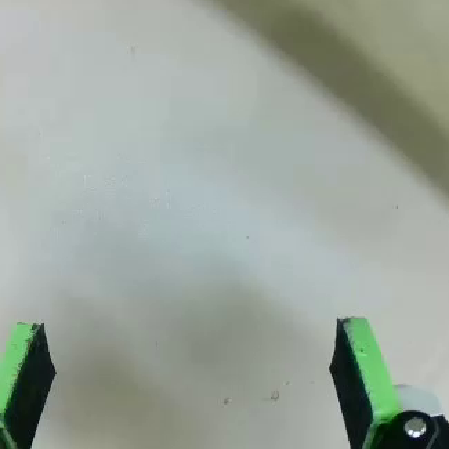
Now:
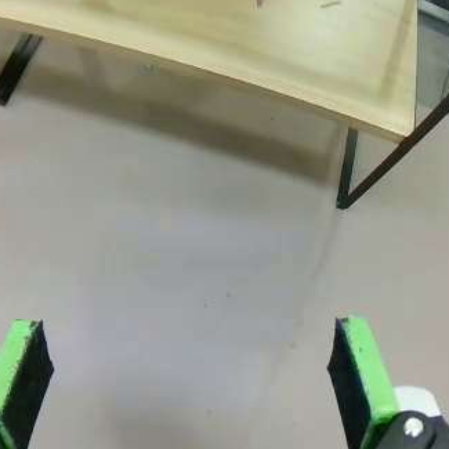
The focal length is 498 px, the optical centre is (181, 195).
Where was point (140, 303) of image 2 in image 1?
[107, 351]
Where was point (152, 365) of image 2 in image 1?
out of view
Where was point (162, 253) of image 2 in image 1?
[181, 272]
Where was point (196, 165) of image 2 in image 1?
[305, 122]
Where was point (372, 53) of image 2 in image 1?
out of view
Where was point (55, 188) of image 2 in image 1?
[24, 74]
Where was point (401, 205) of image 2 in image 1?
out of view
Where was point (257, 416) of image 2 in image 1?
out of view
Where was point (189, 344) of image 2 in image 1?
out of view
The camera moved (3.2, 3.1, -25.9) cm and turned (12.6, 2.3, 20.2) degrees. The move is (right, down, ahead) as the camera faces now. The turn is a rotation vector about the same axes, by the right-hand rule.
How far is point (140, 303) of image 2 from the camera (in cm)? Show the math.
Match in image 1: (107, 351)
Lens distortion: too large to triangulate
Depth ≈ 46.9 cm
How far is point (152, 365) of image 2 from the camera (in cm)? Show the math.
Match in image 1: out of view, so can't triangulate
Depth ≈ 45.0 cm
